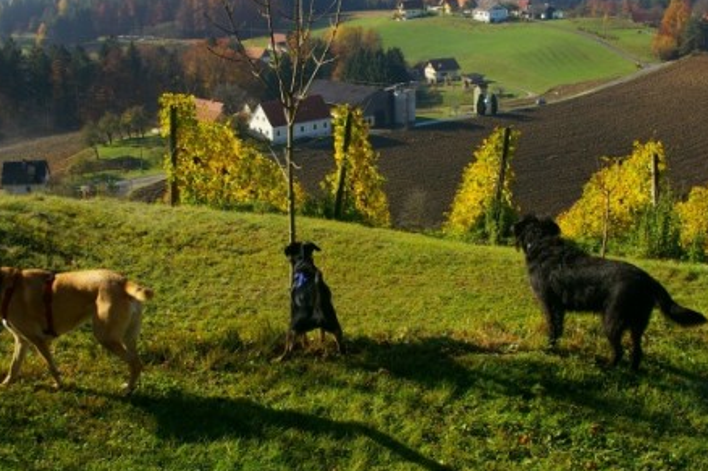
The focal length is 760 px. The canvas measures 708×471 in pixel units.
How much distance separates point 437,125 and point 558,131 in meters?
11.9

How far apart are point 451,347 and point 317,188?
45.5 m

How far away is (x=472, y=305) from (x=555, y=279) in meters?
6.60

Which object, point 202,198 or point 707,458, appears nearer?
point 707,458

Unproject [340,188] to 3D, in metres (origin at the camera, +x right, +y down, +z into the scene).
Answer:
(-0.56, -1.93, 31.35)

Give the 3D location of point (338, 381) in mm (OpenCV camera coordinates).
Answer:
(-201, 1905, 10135)

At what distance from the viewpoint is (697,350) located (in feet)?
37.3

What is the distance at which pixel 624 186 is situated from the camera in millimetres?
31847

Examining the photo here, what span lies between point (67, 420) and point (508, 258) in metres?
14.8

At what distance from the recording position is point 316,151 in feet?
218

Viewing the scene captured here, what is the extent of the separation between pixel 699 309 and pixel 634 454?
32.8 ft

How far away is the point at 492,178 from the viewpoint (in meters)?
31.5

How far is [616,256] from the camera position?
79.9 ft

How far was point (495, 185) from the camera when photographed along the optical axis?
3117cm

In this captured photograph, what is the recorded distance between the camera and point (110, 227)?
65.3 feet

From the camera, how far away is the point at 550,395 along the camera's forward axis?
32.3ft

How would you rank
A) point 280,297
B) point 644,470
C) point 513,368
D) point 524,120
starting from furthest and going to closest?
point 524,120 → point 280,297 → point 513,368 → point 644,470

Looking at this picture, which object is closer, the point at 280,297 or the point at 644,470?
the point at 644,470

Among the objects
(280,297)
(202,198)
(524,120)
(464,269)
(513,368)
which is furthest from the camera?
(524,120)

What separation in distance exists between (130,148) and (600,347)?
67652mm

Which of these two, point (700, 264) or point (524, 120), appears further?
point (524, 120)

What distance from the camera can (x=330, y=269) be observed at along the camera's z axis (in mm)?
19749

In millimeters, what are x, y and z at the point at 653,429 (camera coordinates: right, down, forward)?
(3599, 2324, 9277)
